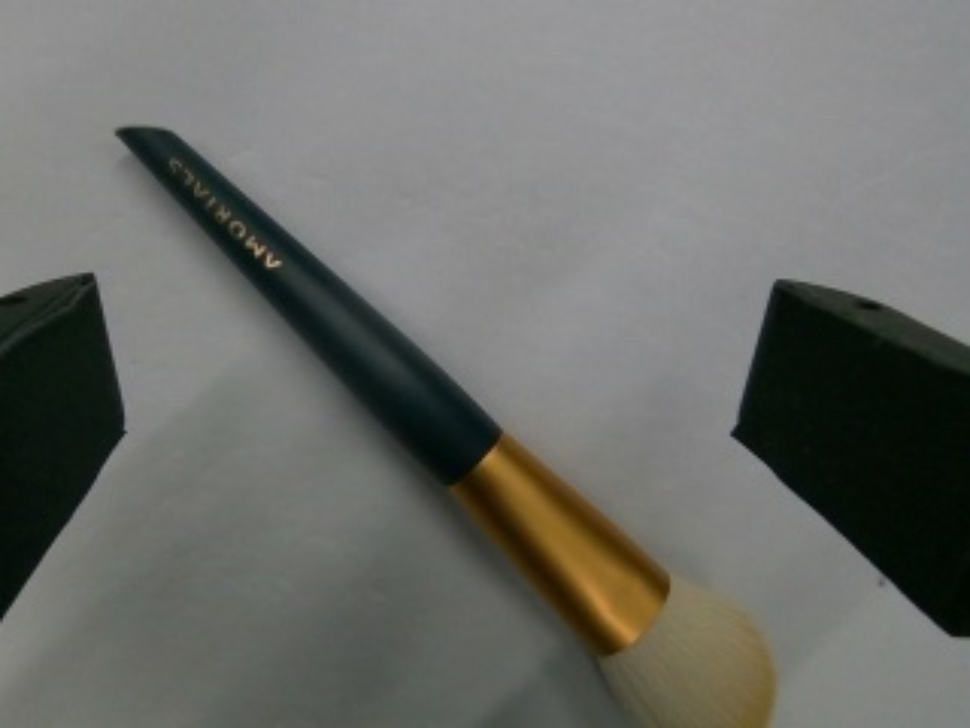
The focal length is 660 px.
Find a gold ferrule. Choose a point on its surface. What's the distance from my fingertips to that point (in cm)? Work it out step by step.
Where the fingertips would meet: at (423, 335), depth ≈ 10.8 cm
Gold ferrule: at (592, 571), depth ≈ 12.9 cm
Ahead = object depth − fingertip depth = 12.9 − 10.8 = 2.1 cm
Right of the fingertips ≈ 3.4 cm
Down from the fingertips ≈ 4.5 cm
Distance = √(ahead² + right² + down²) = √(2.1² + 3.4² + 4.5²) = 6.0 cm
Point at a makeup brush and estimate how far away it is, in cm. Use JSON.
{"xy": [677, 647], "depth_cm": 12.7}
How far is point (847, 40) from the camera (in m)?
0.154
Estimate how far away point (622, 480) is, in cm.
14.5
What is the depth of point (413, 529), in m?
0.142
